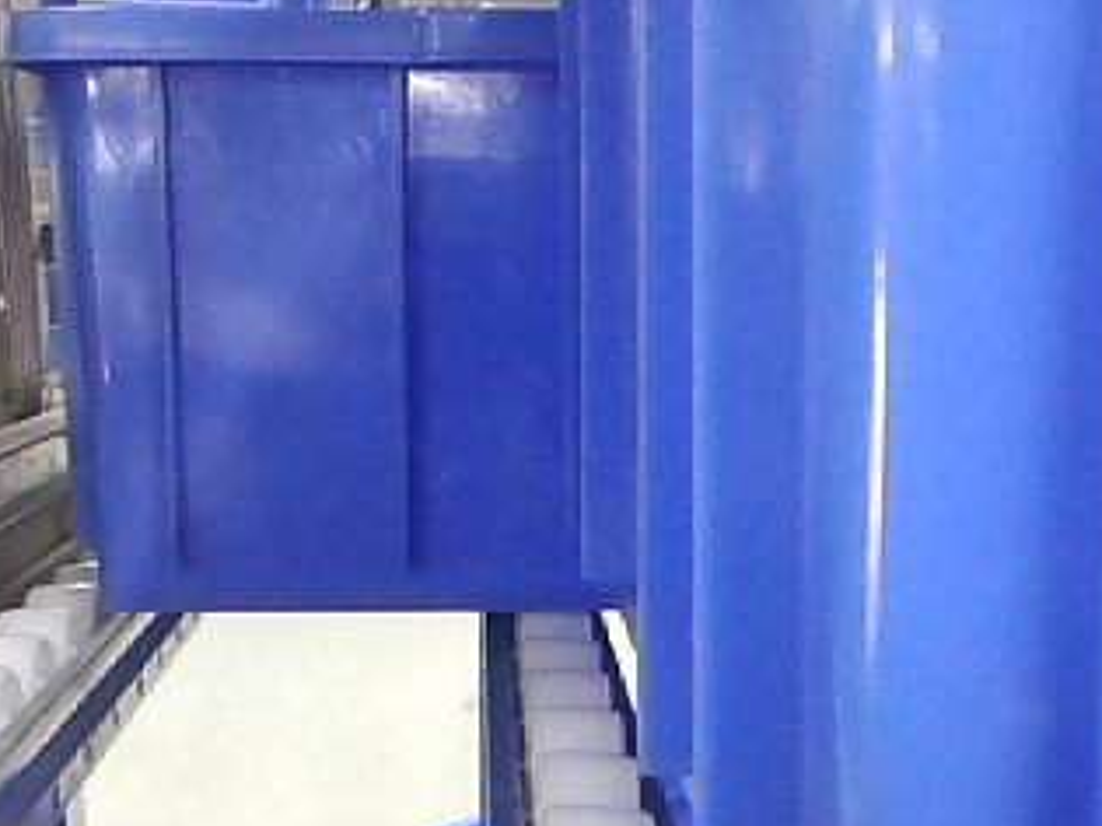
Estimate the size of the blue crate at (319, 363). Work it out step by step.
Actual span ≈ 17.7 cm
Opposite edges: (302, 12), (332, 603)
Span in pixels = √((332 − 302)² + (603 − 12)²) = 592 px
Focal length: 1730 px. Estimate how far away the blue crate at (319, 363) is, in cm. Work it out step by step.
Depth = focal length × actual span / span in pixels = 1730 × 17.7 / 592 = 51.7 cm
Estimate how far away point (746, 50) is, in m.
0.214
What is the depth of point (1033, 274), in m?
0.170
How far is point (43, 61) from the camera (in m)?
0.489
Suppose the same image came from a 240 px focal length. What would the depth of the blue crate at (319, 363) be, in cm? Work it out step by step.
Depth = focal length × actual span / span in pixels = 240 × 17.7 / 592 = 7.2 cm
